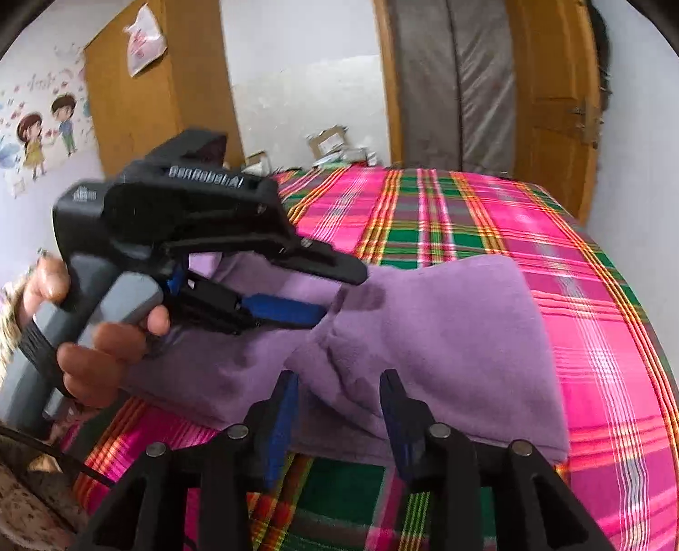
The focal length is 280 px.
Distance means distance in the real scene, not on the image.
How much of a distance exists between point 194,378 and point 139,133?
1625 mm

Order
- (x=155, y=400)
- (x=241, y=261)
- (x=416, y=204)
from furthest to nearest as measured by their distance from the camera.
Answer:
(x=416, y=204) > (x=241, y=261) > (x=155, y=400)

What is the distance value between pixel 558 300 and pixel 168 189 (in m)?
0.290

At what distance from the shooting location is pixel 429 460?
62 millimetres

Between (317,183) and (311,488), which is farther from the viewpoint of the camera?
(317,183)

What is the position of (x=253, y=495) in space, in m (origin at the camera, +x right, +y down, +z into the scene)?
(-0.044, 0.109, 0.103)

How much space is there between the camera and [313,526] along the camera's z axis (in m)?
0.089

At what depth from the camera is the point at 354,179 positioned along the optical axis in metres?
0.564

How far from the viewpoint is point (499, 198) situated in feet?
1.383

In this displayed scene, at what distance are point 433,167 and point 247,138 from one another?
1.248 m

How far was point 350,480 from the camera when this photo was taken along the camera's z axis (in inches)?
4.27

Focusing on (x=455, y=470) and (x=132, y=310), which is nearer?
(x=455, y=470)

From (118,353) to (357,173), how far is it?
0.597 metres

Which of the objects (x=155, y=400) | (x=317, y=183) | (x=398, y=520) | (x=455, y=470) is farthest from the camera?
(x=317, y=183)

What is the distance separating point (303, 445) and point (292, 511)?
0.037 metres

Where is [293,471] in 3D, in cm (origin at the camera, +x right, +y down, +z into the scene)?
(-2.3, 9.8, 11.5)

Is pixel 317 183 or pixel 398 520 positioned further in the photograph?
pixel 317 183

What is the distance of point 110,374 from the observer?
4.00 inches

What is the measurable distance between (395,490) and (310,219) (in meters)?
0.347

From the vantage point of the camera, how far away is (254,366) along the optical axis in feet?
0.551

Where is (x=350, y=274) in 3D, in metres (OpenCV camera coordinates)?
(0.006, 0.000, 0.151)

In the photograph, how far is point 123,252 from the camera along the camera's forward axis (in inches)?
4.30

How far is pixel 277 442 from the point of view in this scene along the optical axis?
0.074 metres
